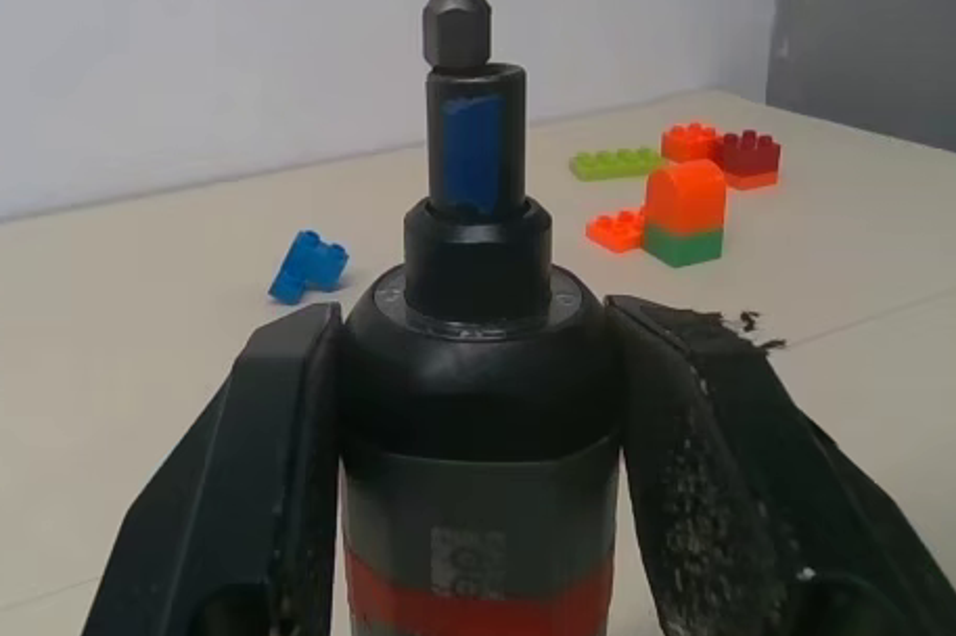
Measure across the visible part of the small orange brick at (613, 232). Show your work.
Real size ≈ 3.2 cm
Endpoints: (586, 232), (643, 232)
Size in pixels = 643 − 586 = 57 px
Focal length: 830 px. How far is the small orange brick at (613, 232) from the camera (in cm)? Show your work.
Depth = focal length × real size / size in pixels = 830 × 3.2 / 57 = 46.6 cm
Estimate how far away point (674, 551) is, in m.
0.077
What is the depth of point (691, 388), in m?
0.074
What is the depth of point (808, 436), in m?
0.067
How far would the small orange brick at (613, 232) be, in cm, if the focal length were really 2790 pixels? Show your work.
Depth = focal length × real size / size in pixels = 2790 × 3.2 / 57 = 156.6 cm
